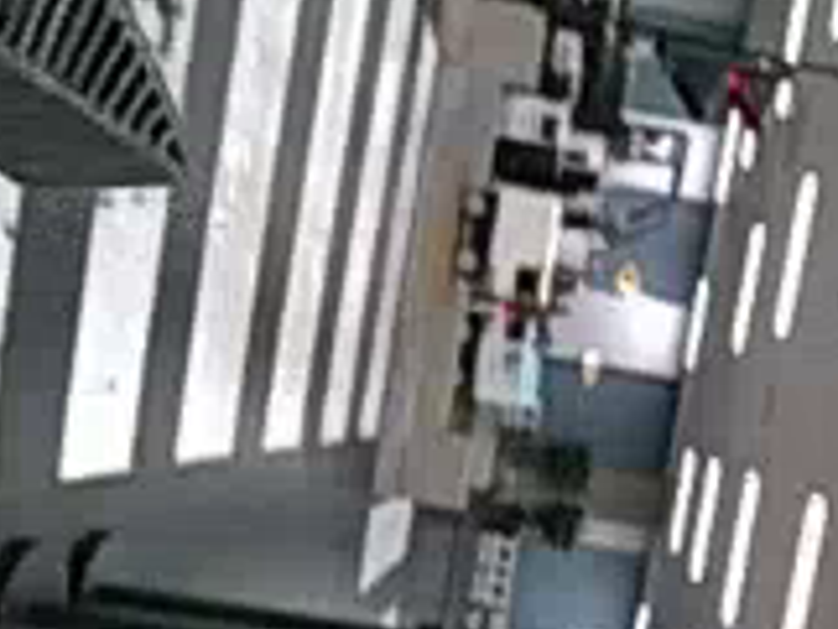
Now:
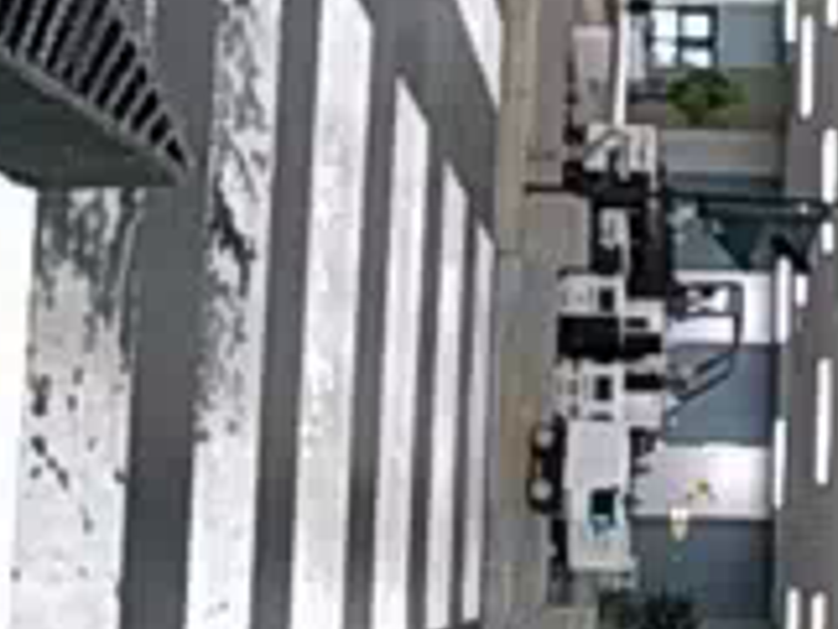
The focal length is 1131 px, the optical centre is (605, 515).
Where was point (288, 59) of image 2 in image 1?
out of view
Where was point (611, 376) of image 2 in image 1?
[542, 208]
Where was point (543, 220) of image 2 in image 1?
[495, 31]
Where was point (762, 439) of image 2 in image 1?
[684, 297]
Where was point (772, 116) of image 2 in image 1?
out of view
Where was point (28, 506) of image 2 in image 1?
out of view
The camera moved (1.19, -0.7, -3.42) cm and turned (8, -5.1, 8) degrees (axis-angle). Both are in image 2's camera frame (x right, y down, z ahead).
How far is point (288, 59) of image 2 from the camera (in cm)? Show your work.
Same point in image 1: out of view, so can't triangulate
Depth by eye ≈ 316.8 cm
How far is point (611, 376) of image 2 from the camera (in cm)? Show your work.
Same point in image 1: (542, 208)
Lens distortion: small
Without the rotation = (542, 208) rotated by (-8, 5.1, -8) degrees = (613, 377)
Parallax in x = 613 - 611 = 2 px, too small to triangulate
Depth by eye ≈ 969.2 cm
